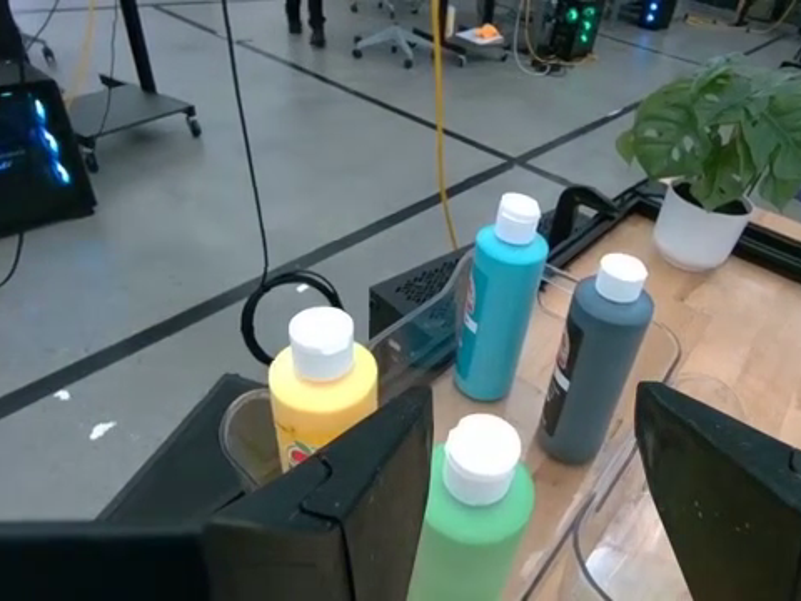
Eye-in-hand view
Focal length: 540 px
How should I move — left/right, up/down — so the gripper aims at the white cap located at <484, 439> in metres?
0.009 metres to the left; 0.059 metres down.
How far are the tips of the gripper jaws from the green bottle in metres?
0.104 metres.
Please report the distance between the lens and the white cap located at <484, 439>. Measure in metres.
0.200 metres.
